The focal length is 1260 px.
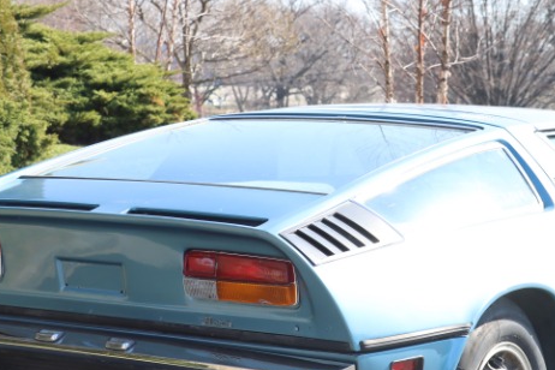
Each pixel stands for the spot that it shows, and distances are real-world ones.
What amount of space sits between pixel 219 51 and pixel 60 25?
29.1 feet

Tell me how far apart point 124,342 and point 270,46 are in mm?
44063

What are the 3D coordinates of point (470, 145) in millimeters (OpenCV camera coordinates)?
(696, -141, 4537)

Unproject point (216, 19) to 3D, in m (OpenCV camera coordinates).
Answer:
(-2.09, -5.72, 44.20)

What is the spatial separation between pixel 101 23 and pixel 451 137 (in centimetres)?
4123

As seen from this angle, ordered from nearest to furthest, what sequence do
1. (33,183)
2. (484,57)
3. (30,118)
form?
(33,183)
(30,118)
(484,57)

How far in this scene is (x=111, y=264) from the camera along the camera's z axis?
3839 mm

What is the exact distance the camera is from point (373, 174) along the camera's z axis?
13.5 feet

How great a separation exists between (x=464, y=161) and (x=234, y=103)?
222ft

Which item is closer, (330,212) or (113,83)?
(330,212)

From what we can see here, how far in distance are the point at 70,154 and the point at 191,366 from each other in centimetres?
171

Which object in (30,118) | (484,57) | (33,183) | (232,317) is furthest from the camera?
(484,57)

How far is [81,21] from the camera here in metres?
43.4

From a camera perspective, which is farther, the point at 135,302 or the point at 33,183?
the point at 33,183

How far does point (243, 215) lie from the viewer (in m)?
3.73

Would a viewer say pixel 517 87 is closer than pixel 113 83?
No

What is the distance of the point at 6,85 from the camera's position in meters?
10.9

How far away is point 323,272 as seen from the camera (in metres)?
3.56

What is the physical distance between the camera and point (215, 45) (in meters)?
46.1

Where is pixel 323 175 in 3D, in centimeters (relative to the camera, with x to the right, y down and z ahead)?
(15, -3, 419)

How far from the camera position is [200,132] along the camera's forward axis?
504 cm

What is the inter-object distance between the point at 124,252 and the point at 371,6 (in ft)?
33.9

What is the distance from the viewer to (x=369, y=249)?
3.72 m
